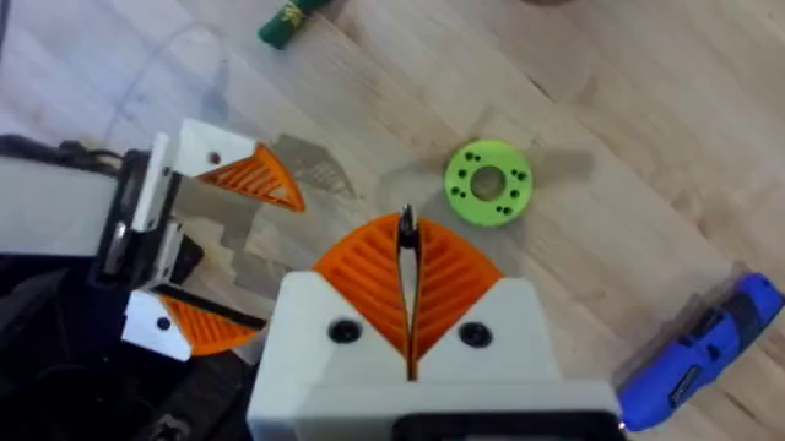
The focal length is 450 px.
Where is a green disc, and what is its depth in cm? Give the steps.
Pixel: (488, 183)
Edge pixels: (445, 183), (531, 183)
Span in the image = 531 - 445 = 86 px
Real span ≈ 8.7 cm
Depth = focal length × real span / span in the image = 450 × 8.7 / 86 = 45.5 cm
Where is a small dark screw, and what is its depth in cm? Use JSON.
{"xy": [475, 335], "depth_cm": 12.7}
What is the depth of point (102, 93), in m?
0.503
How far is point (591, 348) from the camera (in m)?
0.496
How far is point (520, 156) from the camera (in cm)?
45.4
